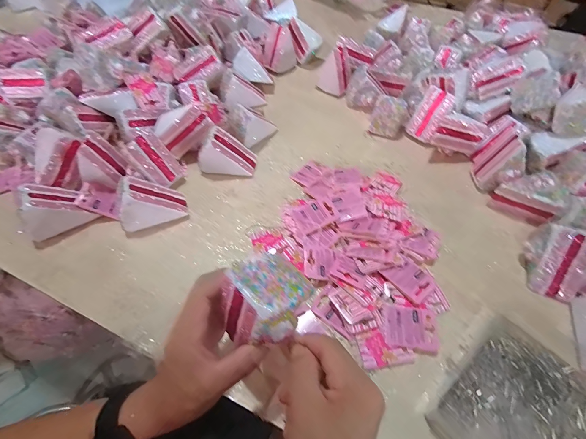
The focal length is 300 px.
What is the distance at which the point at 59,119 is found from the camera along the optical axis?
1.740 feet

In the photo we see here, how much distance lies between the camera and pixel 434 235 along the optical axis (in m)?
0.426

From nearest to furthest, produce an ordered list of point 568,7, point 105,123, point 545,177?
point 545,177, point 105,123, point 568,7

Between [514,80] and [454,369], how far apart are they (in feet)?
1.725

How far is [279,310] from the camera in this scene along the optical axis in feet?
0.733

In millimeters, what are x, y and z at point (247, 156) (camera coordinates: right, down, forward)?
(-77, -109, 512)

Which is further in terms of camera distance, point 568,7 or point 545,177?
point 568,7

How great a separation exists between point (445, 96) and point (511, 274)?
0.312 meters

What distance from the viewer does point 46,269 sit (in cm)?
39.7

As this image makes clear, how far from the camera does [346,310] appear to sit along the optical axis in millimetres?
358

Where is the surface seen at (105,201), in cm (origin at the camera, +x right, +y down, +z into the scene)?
(-28.2, -2.7, 44.9)

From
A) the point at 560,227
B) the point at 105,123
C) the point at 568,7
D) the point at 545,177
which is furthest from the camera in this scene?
the point at 568,7

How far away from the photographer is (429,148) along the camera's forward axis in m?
0.559

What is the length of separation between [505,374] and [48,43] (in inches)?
39.23

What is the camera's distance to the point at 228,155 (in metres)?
0.489

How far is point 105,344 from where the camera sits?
1.078 metres

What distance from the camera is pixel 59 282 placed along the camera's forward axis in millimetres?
388

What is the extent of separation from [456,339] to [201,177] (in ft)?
1.428

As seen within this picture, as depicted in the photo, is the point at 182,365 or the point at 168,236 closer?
the point at 182,365

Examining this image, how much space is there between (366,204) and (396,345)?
0.640 feet

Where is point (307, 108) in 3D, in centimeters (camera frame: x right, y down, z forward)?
(3.1, -23.8, 63.8)

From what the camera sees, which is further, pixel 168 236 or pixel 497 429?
pixel 168 236

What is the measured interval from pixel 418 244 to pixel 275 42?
54.6cm
